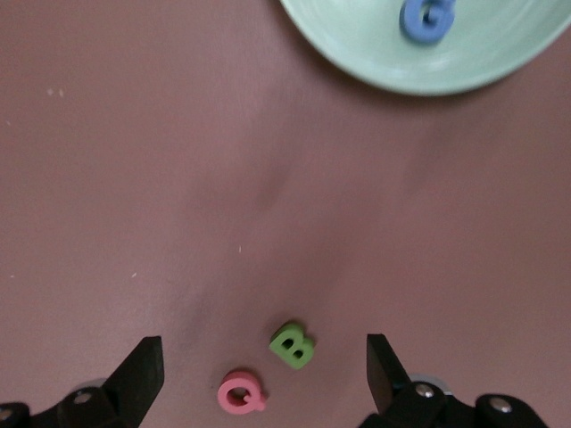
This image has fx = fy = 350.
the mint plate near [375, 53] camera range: 8 in
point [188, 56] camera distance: 8 in
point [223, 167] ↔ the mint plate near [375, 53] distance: 5 in
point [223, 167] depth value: 9 in
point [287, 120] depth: 9 in
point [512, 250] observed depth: 10 in
